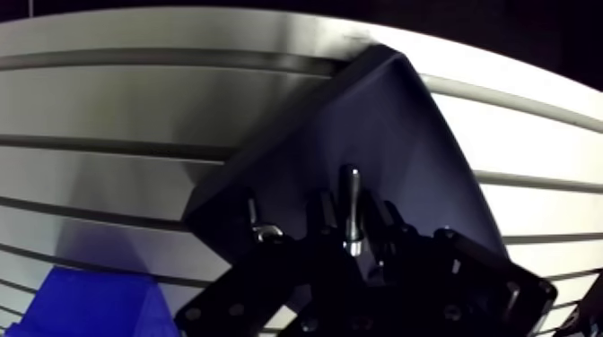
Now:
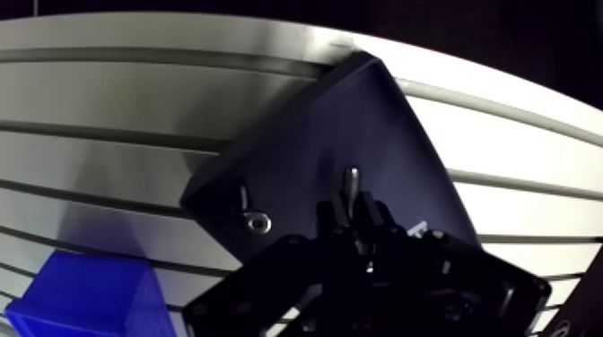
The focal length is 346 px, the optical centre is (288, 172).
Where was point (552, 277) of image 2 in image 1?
[570, 274]
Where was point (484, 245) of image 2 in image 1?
[507, 246]
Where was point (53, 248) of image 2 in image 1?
[52, 265]
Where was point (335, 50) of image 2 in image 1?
[349, 44]
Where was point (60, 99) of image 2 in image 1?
[47, 108]
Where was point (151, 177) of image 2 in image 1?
[150, 189]
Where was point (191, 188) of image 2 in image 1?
[194, 203]
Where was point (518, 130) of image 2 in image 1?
[542, 126]
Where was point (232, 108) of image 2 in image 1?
[236, 112]
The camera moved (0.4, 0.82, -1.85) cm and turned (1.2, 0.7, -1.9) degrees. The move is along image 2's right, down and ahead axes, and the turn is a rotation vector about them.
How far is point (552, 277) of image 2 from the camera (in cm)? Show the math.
Same point in image 1: (570, 274)
Lens distortion: too large to triangulate
Depth ≈ 26.9 cm
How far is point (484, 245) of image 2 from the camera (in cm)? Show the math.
Same point in image 1: (507, 246)
Lens distortion: too large to triangulate
Depth ≈ 23.7 cm
